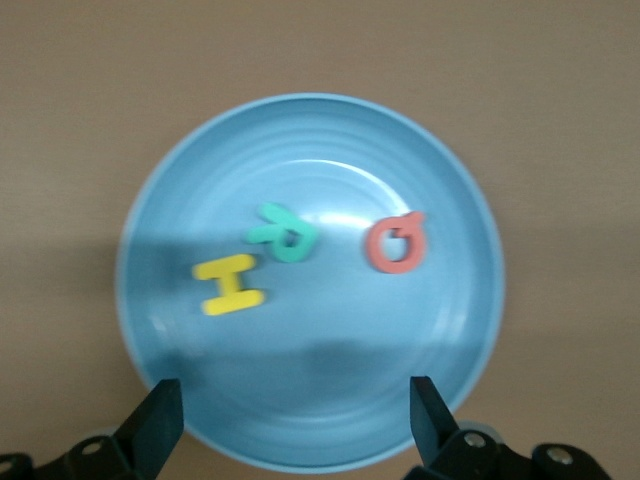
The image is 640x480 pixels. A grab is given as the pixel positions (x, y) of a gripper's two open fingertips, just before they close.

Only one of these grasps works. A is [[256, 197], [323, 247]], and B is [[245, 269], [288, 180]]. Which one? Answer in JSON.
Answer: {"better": "A", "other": "blocked"}

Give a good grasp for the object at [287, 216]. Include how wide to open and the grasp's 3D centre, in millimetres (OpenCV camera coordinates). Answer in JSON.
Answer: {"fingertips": [[261, 185], [303, 278]], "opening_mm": 57, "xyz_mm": [-22, -5, 216]}

